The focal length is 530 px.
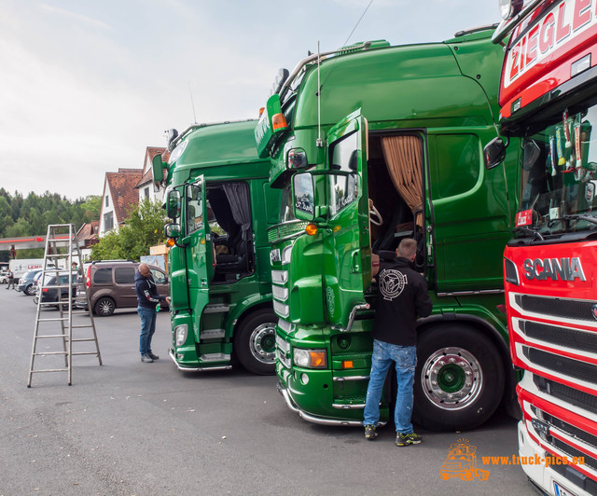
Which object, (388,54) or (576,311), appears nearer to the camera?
(576,311)

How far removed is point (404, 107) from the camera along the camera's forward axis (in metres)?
5.29

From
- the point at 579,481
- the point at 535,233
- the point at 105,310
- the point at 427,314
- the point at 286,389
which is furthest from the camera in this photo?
the point at 105,310

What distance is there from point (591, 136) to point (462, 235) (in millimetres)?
1869

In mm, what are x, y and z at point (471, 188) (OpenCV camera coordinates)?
(1692, -579, 5176)

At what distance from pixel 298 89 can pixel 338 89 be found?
49 cm

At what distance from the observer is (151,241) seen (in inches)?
1160

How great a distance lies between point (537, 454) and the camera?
3.59 m

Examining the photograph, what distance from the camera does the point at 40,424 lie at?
6012 mm

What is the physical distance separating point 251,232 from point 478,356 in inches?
174

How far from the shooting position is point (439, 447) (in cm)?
484

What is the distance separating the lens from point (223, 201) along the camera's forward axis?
28.8ft

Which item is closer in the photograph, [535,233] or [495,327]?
[535,233]

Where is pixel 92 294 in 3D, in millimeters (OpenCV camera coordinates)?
(-7241, 1626, 18641)

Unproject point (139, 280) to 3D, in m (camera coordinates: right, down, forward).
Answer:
(-2.89, 0.59, 9.63)

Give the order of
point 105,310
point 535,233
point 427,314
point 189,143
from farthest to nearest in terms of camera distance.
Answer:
1. point 105,310
2. point 189,143
3. point 427,314
4. point 535,233

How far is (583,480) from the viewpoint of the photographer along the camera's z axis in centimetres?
311

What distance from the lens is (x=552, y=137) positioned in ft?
12.7

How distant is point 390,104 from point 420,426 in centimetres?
325

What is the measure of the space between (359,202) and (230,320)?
13.3 ft

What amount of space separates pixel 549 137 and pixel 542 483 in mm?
2423

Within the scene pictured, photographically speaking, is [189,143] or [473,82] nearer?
[473,82]

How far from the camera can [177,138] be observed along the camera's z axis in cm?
930
